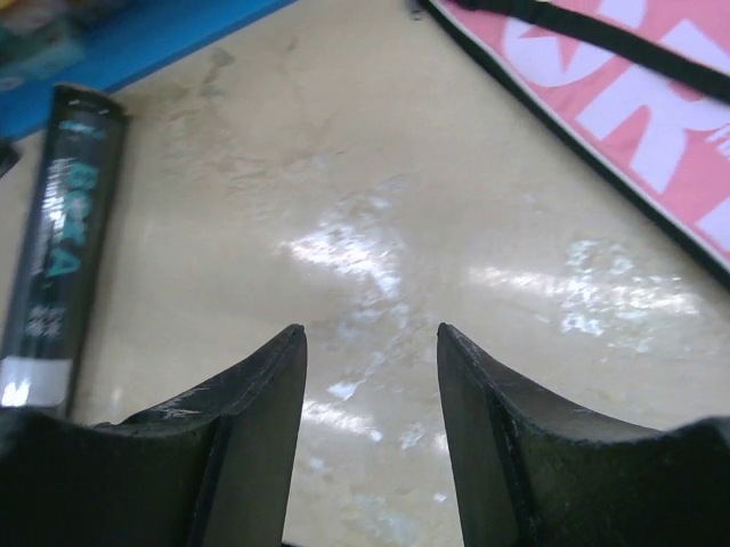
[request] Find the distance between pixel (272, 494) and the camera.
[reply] 10.0 centimeters
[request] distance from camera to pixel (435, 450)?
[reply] 36.6 centimeters
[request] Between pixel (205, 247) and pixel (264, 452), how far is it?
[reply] 39.2 centimeters
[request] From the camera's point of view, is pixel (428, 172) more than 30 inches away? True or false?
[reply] false
